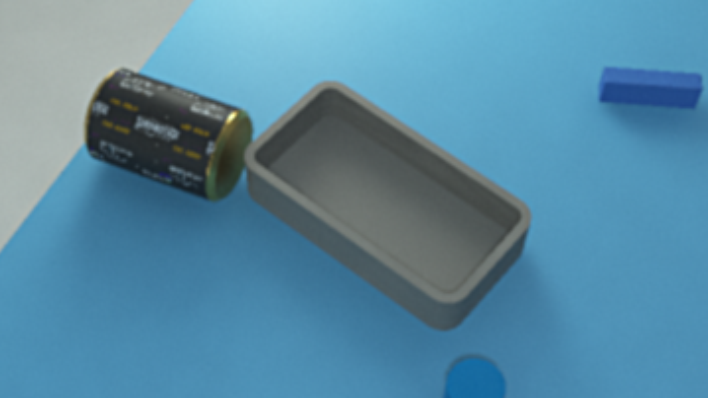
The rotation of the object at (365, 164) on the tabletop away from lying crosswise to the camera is 40°.
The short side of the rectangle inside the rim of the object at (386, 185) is 0.094 m.
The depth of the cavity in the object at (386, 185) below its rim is 0.035 m.
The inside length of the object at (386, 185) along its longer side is 0.191 m.
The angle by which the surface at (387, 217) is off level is 0°.
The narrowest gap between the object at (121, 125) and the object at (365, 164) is 0.006 m.
